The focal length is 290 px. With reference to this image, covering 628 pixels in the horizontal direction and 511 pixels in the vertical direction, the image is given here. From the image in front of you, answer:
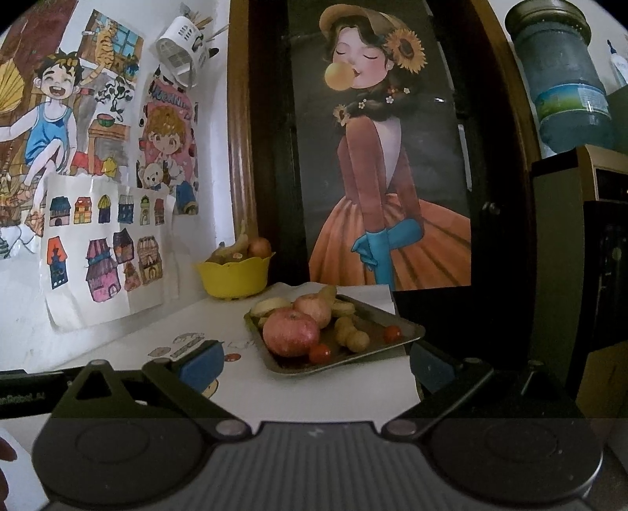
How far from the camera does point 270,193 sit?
3.185ft

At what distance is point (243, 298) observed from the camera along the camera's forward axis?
71.2 cm

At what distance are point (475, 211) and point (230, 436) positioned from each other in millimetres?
1065

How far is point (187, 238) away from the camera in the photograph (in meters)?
0.714

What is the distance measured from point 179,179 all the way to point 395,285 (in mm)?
770

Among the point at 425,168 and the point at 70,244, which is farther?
the point at 425,168

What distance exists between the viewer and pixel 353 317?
1.579 ft

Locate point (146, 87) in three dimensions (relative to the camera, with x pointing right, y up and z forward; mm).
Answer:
(-393, 431, 488)

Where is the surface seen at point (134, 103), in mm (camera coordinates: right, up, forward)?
(-397, 370, 466)

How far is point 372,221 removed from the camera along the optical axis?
38.51 inches

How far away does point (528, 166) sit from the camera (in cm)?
64.6

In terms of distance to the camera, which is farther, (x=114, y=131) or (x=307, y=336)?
(x=114, y=131)

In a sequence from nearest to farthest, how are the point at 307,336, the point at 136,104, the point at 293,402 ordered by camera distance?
the point at 293,402, the point at 307,336, the point at 136,104

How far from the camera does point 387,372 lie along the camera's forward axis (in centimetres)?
28.8

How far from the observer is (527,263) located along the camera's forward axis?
27.79 inches

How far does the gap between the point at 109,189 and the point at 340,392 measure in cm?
51.8

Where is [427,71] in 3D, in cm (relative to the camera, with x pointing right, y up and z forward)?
(42.3, 76.1, 84.6)

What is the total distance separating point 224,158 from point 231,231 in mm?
228

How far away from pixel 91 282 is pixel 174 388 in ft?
1.563

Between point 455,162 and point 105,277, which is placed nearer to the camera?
point 105,277

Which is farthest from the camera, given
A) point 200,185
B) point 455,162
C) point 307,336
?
point 455,162

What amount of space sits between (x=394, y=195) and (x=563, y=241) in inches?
22.90

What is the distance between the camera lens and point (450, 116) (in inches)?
33.99
